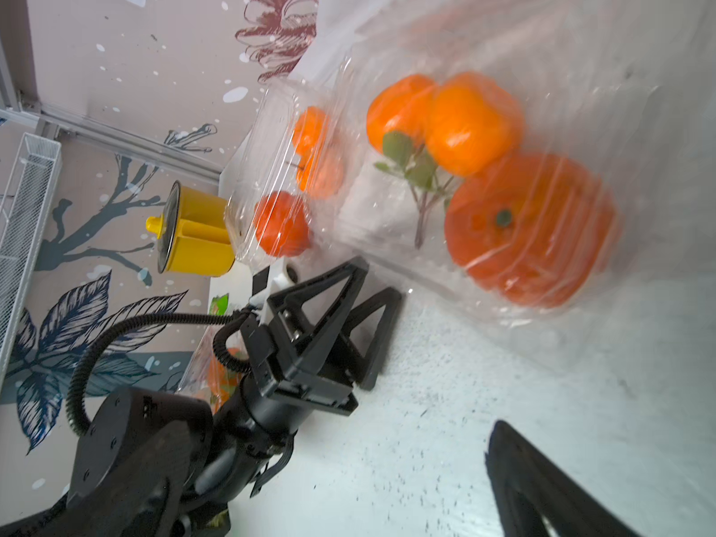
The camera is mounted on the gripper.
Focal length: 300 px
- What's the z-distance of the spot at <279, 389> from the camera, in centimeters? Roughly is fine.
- 19 cm
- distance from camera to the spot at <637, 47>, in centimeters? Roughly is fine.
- 17 cm
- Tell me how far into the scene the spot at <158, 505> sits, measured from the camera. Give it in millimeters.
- 79 mm
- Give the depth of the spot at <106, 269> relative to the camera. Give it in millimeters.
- 639 mm
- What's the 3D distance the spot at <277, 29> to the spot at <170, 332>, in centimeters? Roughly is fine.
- 64 cm
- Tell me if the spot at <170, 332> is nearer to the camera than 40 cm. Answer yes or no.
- no
